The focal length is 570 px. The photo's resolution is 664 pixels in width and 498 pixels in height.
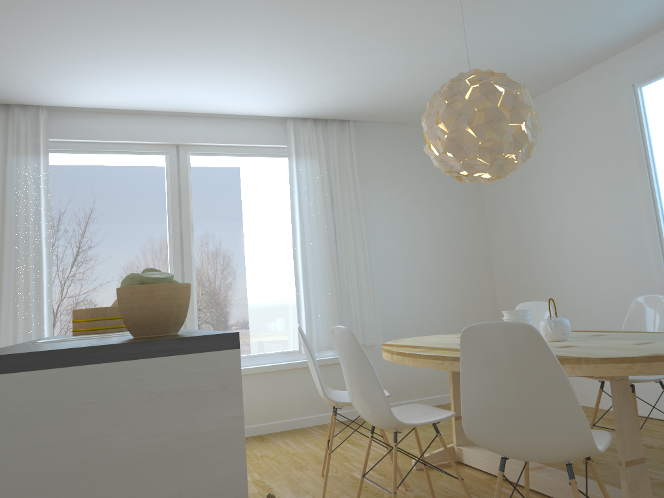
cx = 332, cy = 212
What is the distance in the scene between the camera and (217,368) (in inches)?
53.5

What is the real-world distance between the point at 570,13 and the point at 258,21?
1984mm

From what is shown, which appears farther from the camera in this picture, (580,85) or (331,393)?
(580,85)

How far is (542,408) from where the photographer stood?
1.78m

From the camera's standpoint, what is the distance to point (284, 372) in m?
4.87

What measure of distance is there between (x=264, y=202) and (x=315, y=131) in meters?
0.82

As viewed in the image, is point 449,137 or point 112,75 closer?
point 449,137

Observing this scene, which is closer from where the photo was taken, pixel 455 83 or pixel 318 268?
pixel 455 83

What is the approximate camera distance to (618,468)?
3.10 metres

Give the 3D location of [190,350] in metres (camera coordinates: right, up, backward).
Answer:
(-0.33, -0.32, -1.34)

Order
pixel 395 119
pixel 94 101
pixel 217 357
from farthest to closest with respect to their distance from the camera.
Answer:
pixel 395 119 → pixel 94 101 → pixel 217 357

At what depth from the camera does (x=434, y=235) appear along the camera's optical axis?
18.5 feet

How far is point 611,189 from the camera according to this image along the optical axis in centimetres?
447

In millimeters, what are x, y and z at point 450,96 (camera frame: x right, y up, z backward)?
(627, 611, -3026)

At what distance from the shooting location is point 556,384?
1.76m

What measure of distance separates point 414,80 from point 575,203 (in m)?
1.71

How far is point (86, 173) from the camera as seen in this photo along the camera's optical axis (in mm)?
4656

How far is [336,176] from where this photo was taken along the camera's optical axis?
5.31m

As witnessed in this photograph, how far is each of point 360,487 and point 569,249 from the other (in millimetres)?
3070

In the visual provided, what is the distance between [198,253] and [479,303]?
2783 millimetres

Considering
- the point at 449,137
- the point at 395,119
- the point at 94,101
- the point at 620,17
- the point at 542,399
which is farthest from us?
the point at 395,119

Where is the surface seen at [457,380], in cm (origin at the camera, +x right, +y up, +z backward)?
(77, -103, -354)

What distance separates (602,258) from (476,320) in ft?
4.86
